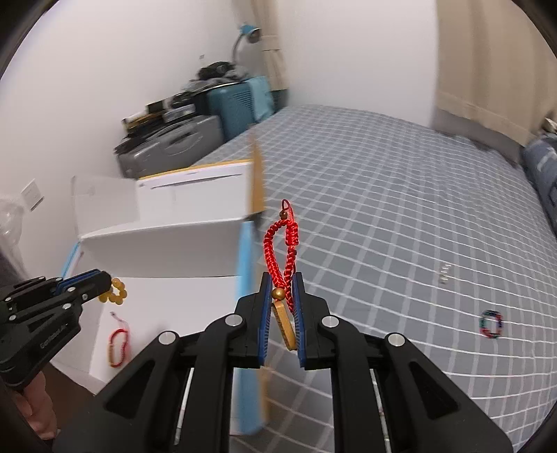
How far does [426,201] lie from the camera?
49.3cm

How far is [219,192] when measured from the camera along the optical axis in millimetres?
479

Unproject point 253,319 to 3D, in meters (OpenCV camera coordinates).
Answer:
(-0.012, 0.036, 0.077)

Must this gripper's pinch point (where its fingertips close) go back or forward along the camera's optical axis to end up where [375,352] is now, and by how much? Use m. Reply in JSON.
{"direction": "back", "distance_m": 0.069}

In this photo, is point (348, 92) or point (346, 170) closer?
point (346, 170)

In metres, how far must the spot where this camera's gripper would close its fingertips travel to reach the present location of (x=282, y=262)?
0.234

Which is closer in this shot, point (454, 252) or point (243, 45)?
point (454, 252)

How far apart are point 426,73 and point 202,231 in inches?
45.91

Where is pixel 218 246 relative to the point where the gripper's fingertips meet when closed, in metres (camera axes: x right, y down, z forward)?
(-0.093, -0.009, 0.158)

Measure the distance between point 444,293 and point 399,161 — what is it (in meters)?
0.540

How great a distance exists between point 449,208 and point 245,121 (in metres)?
0.945

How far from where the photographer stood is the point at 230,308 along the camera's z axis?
0.976 feet

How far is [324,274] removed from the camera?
0.341 meters

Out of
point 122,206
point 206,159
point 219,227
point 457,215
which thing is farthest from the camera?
point 206,159

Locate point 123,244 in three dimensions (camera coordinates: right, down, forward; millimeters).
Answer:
(-260, 28, 273)

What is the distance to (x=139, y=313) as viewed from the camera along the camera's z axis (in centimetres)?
28.8

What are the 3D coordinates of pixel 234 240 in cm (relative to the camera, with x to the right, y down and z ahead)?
(-6.7, 1.8, 28.0)

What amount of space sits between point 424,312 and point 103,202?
0.639m

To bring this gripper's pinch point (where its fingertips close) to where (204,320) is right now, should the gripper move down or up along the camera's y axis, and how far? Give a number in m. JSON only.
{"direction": "down", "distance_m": 0.103}

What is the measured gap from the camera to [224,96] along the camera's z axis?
810 millimetres

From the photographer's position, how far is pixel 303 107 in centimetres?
107.4

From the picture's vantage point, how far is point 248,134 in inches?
35.01

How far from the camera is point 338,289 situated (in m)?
0.317

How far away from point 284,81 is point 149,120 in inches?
29.52

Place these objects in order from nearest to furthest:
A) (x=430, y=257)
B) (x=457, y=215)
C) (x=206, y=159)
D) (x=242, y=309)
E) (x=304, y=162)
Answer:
(x=242, y=309), (x=430, y=257), (x=457, y=215), (x=304, y=162), (x=206, y=159)

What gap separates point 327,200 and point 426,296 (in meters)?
0.312

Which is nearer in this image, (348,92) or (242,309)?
(242,309)
